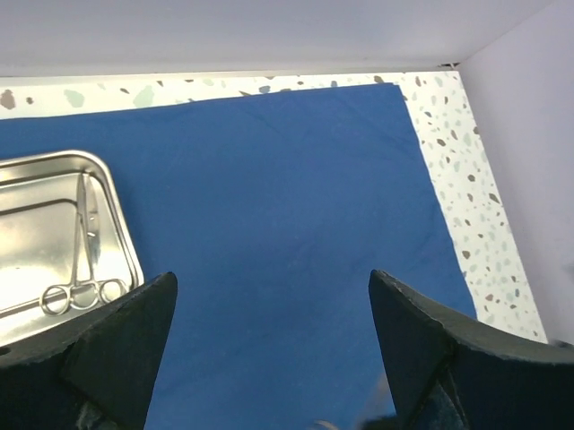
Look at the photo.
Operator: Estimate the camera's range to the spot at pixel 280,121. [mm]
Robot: about 480 millimetres
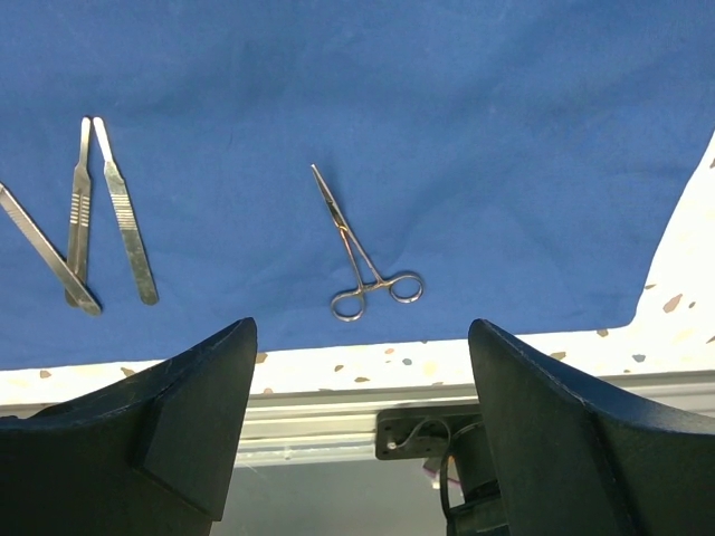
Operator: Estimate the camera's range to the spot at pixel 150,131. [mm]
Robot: about 223 millimetres
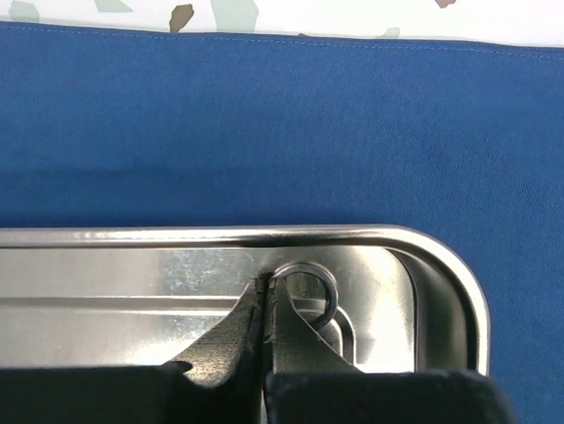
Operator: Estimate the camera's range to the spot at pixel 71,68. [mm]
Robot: about 153 millimetres
